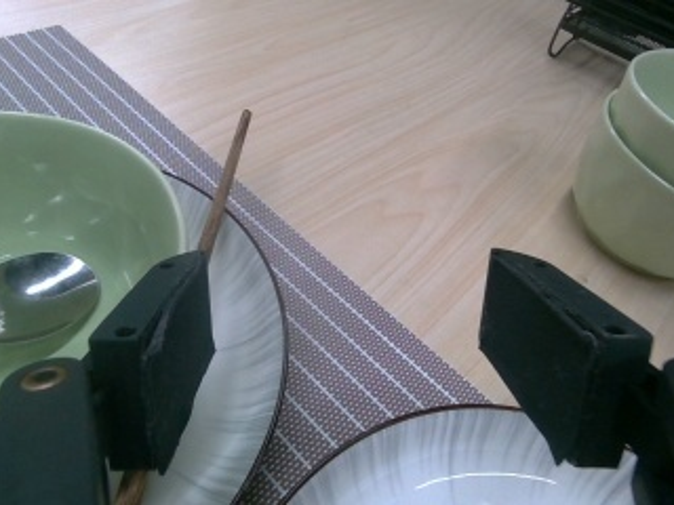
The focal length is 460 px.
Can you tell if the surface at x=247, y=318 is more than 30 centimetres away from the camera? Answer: nope
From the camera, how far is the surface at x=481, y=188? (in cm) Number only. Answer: 29.2
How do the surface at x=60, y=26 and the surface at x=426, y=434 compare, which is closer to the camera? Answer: surface at x=426, y=434
